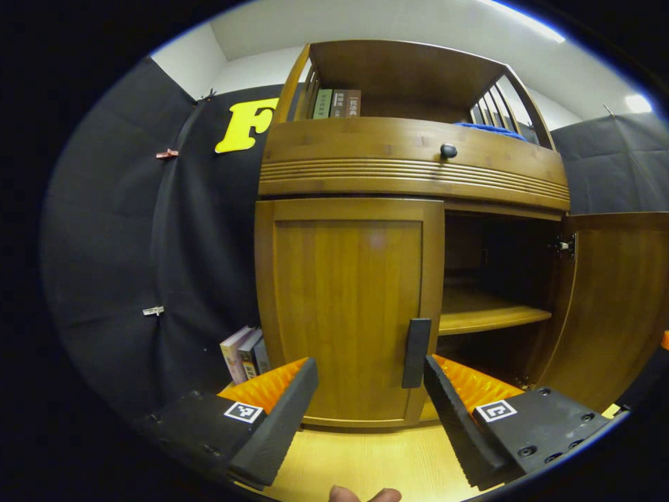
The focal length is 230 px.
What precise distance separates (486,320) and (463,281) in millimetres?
303

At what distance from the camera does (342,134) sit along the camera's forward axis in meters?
0.306

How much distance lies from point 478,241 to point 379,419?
0.628 metres

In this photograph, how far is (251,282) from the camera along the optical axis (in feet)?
2.506

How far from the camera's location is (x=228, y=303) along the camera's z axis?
2.527 ft

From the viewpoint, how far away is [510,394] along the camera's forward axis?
60 mm

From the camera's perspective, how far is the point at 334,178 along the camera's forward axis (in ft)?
0.999

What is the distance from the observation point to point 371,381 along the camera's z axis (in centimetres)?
32.3

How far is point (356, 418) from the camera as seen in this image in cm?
34.0

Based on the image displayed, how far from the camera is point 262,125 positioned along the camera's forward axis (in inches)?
29.04

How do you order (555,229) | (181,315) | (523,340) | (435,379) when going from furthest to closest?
(181,315) → (523,340) → (555,229) → (435,379)

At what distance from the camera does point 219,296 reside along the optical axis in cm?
76.8

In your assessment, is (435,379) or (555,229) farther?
(555,229)

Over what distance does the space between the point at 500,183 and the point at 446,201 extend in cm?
10.8

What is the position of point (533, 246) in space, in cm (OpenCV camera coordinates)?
(43.2, -1.5, 34.5)

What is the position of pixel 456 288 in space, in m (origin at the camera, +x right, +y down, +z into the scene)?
(0.349, 0.123, 0.567)

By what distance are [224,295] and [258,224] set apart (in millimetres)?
596

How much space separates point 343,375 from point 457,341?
53.4 centimetres

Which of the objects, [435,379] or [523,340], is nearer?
[435,379]

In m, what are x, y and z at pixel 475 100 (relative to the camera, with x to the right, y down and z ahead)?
(0.471, -0.633, 0.500)

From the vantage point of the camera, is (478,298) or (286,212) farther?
(478,298)

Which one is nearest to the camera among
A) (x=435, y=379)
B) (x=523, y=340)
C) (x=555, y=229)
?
(x=435, y=379)

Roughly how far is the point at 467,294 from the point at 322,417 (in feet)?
1.631
